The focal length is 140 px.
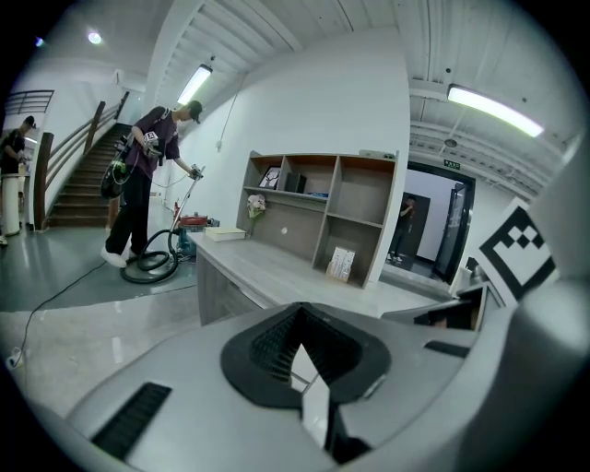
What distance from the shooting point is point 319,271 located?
2.092 feet

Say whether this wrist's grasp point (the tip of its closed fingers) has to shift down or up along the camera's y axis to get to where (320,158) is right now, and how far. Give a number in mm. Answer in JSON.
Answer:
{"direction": "up", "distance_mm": 449}

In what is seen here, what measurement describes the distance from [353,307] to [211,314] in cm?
102.4

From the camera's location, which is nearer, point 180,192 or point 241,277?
point 241,277

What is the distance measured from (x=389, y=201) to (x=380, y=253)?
25.9 centimetres

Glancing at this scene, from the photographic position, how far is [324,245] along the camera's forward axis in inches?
27.90

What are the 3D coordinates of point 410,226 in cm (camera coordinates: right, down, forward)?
(311.4, -25.7, 321.0)

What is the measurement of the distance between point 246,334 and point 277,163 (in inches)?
38.66

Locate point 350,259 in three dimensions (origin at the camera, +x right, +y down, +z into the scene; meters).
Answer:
(0.236, 0.106, 0.590)

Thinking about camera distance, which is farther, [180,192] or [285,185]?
[180,192]

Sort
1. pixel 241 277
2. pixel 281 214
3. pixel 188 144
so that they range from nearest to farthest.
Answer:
1. pixel 241 277
2. pixel 281 214
3. pixel 188 144

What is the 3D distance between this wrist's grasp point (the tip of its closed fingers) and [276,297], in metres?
0.31

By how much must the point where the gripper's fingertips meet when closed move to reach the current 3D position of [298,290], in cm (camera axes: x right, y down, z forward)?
(-0.6, 12.9, 33.1)

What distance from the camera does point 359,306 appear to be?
16.02 inches

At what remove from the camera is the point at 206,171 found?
1639 millimetres

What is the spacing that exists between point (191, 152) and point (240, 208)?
8.297ft

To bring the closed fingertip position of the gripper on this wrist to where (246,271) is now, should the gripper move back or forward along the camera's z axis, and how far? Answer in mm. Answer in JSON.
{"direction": "forward", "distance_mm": 377}

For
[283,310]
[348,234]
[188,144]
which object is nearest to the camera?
[283,310]

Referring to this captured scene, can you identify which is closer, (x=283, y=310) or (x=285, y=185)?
(x=283, y=310)

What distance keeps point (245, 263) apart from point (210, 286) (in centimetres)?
52.6

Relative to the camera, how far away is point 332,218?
27.75 inches

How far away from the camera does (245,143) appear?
3.825 feet

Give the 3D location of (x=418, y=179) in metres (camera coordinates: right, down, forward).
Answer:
(3.225, -1.499, 2.848)

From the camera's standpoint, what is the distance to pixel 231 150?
1.31m

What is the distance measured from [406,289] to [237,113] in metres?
3.79

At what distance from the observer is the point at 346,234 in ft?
2.30

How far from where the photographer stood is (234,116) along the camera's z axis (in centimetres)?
132.1
